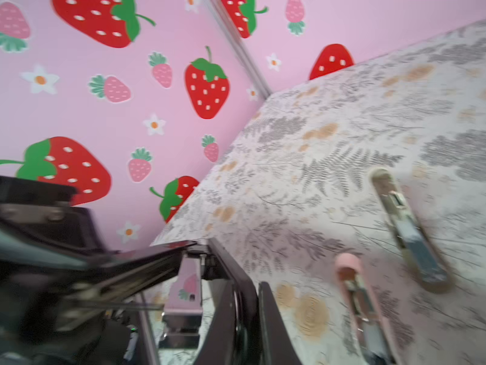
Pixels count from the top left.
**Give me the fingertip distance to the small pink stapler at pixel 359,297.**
Estimated at 12.5 centimeters.

